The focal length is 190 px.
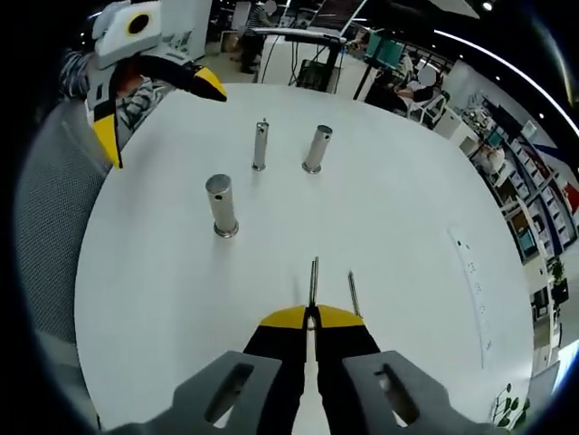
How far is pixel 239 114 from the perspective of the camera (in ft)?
0.984

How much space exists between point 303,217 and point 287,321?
136 millimetres

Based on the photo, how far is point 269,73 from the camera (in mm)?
1513

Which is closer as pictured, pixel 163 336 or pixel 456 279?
pixel 163 336

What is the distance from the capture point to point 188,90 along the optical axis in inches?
5.49

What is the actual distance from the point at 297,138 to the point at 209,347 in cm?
30.3

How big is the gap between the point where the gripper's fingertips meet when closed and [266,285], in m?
0.052

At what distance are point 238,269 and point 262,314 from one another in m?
0.047

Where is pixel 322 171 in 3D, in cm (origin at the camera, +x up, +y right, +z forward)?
(6.9, 3.0, 26.0)

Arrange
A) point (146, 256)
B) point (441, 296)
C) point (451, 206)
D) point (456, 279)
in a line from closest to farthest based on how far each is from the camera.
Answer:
point (146, 256)
point (441, 296)
point (456, 279)
point (451, 206)

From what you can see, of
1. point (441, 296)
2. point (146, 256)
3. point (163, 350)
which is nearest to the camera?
point (163, 350)

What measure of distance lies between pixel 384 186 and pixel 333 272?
0.575 ft

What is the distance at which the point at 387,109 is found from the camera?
1.791m

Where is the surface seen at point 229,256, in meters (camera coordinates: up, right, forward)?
(-0.033, -0.067, 0.169)

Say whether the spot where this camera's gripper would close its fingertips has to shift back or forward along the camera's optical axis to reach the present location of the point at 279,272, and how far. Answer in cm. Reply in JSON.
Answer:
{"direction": "forward", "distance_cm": 4.8}

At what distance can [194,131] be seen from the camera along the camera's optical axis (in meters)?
0.251

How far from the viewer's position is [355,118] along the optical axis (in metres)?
0.401

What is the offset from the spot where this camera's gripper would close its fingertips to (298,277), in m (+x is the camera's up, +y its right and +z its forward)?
(0.009, -0.006, 0.049)

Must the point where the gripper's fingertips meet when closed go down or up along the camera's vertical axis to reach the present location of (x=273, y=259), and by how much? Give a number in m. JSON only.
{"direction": "up", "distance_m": 0.025}

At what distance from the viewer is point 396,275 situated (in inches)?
7.87

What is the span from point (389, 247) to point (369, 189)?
0.302 ft

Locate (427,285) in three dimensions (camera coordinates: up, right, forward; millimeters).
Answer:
(-85, 166, 202)

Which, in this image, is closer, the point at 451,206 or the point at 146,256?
the point at 146,256

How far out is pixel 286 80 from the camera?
1563 mm

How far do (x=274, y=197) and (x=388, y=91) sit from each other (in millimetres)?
2294

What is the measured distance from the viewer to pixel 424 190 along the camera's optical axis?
1.028 feet
